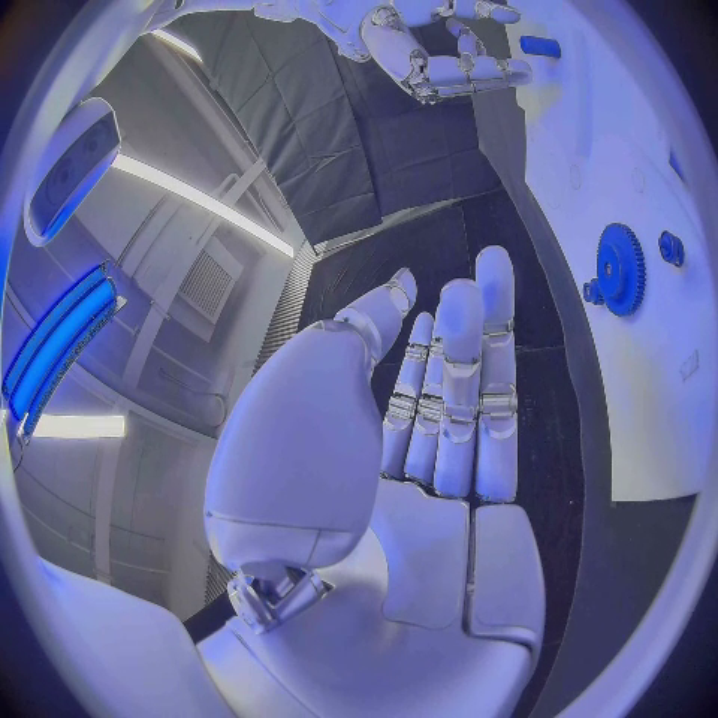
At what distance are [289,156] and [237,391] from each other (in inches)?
48.57

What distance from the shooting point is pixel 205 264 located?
1307 mm

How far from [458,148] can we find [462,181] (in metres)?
0.155

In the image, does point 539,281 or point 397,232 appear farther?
point 397,232

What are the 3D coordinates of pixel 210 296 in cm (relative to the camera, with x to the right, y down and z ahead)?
(-125.0, -42.1, 135.6)

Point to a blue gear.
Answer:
[618, 269]

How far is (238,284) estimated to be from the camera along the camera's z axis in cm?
156.6

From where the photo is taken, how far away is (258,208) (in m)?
1.736

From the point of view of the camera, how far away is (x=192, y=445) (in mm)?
1088

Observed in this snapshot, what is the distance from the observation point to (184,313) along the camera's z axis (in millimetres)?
1184

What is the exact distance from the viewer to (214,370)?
1344 mm

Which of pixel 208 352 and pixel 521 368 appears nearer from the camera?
pixel 521 368

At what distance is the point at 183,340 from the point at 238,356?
1.528ft

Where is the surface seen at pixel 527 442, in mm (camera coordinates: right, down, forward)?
(469, 185, 456)

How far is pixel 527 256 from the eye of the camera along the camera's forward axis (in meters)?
0.622

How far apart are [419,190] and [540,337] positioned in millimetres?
882

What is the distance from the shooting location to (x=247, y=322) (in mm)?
1597

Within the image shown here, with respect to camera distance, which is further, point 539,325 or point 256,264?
point 256,264
